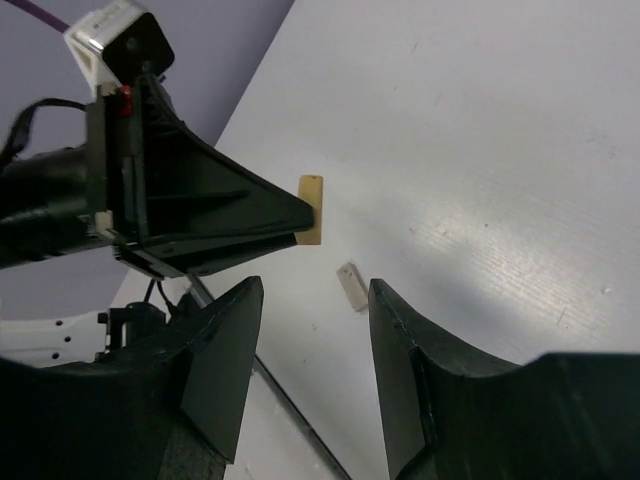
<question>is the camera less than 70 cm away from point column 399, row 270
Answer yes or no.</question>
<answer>yes</answer>
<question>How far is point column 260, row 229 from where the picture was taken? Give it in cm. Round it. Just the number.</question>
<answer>19</answer>
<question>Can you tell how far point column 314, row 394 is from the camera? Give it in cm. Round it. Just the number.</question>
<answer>44</answer>
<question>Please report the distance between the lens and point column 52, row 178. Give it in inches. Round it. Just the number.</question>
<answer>8</answer>
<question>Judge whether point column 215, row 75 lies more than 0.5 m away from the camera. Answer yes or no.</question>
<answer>yes</answer>
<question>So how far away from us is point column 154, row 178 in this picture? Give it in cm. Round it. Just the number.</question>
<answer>19</answer>
